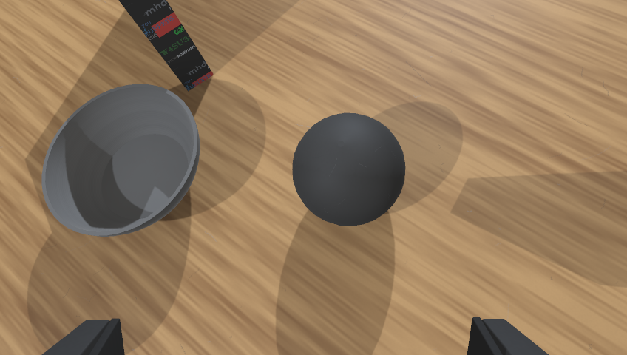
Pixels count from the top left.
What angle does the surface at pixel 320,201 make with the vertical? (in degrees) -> 28 deg
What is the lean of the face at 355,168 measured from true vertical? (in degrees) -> 65 deg
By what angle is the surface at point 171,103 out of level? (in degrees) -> 69 deg
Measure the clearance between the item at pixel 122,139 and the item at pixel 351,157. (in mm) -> 53 millimeters
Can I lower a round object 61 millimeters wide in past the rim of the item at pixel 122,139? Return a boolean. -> true
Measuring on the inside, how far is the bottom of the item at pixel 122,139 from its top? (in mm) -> 28 millimeters
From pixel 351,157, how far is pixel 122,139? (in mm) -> 163 millimeters
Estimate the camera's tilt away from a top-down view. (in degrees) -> 26 deg
